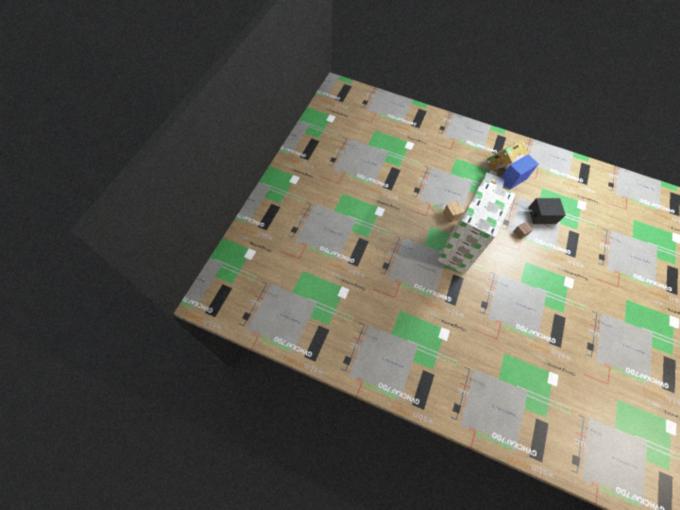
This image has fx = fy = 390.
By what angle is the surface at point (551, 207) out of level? 0 deg
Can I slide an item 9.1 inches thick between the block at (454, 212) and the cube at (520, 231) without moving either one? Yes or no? No
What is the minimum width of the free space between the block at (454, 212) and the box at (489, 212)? 0.4 inches
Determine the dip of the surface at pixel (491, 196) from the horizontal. 0 deg
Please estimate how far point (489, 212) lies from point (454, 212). 8.7 inches
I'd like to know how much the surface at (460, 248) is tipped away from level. 90 deg
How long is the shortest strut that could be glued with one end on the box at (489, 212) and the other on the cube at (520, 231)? 4.0 inches
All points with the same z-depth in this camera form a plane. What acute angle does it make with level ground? 26 deg
